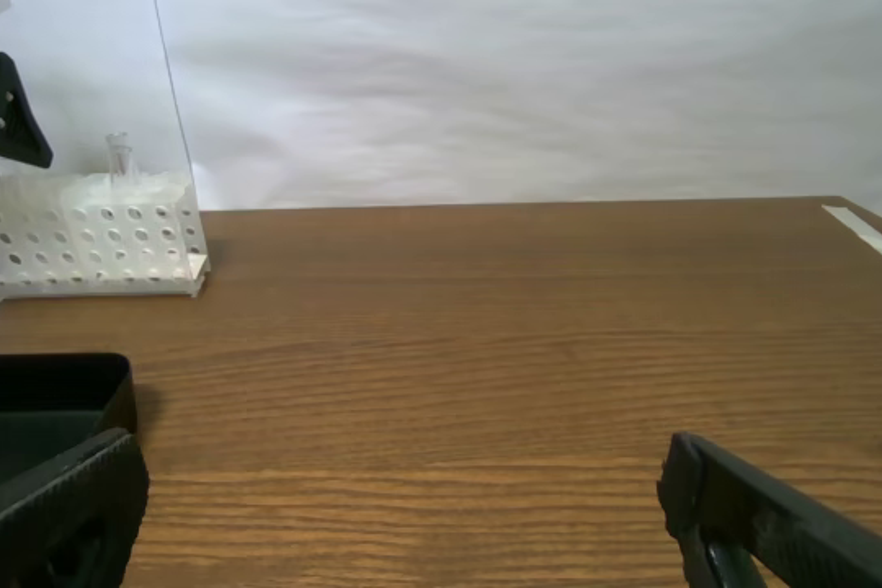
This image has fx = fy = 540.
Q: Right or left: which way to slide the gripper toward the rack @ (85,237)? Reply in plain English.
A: The lateral correction needed for the rack @ (85,237) is to the left.
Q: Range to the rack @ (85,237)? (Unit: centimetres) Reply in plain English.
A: From the lens, the rack @ (85,237) is about 44.3 centimeters away.
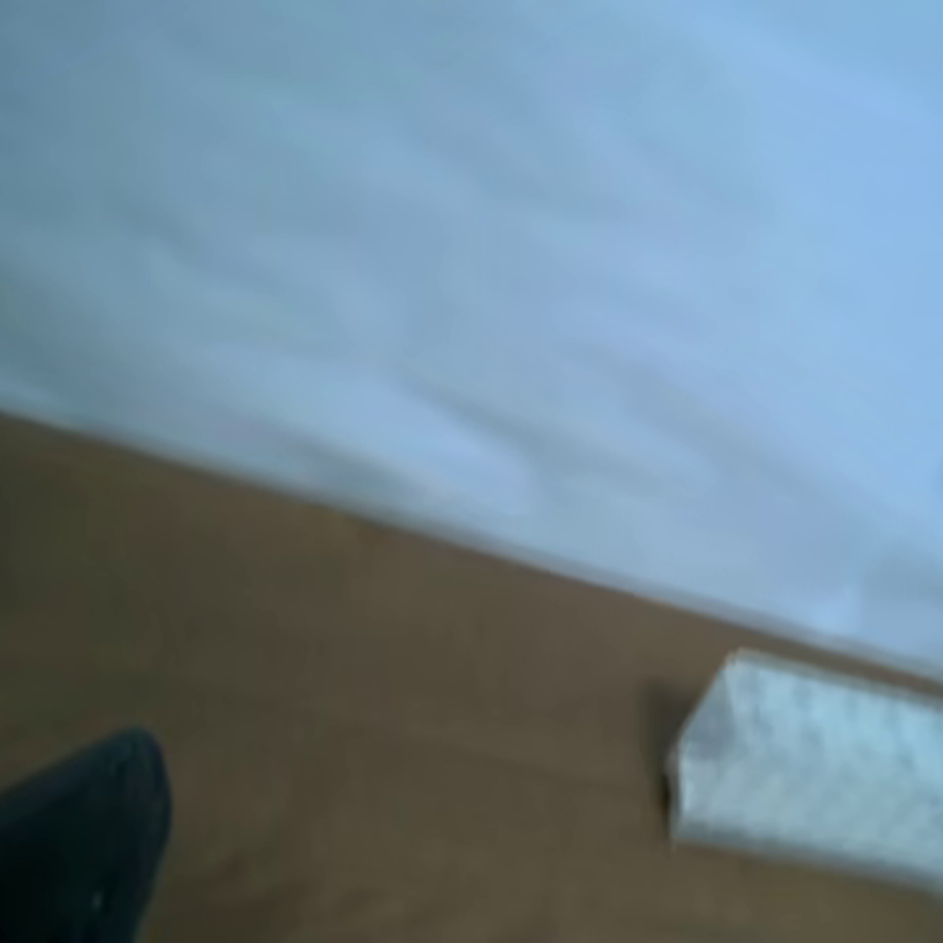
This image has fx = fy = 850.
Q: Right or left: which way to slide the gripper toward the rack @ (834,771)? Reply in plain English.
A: The lateral correction needed for the rack @ (834,771) is to the right.
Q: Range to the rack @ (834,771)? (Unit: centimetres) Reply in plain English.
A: From the lens, the rack @ (834,771) is about 45.2 centimeters away.
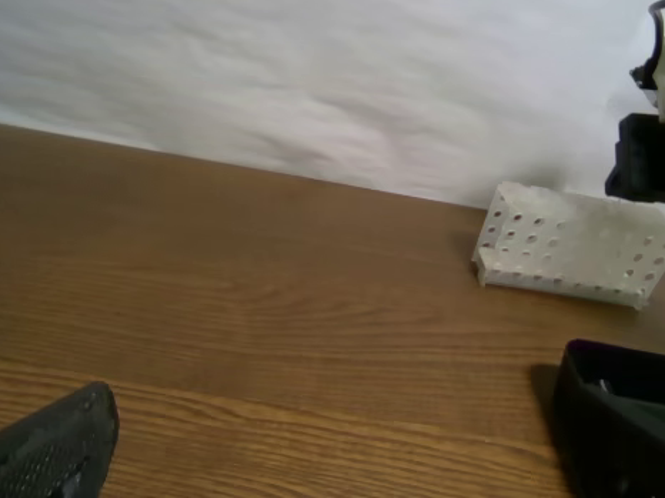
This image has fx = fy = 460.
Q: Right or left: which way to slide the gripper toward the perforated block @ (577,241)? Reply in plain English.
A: The lateral correction needed for the perforated block @ (577,241) is to the right.
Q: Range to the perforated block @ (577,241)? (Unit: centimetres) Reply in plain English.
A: From the lens, the perforated block @ (577,241) is about 45.7 centimeters away.
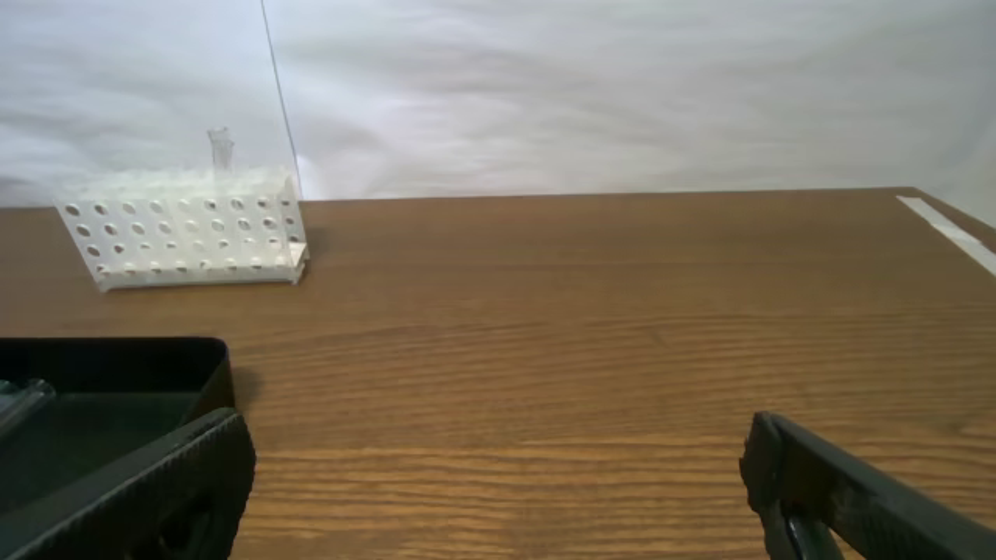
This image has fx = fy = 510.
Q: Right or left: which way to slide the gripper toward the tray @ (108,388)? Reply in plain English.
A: The lateral correction needed for the tray @ (108,388) is to the left.
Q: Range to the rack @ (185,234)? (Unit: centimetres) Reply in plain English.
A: From the lens, the rack @ (185,234) is about 44.7 centimeters away.
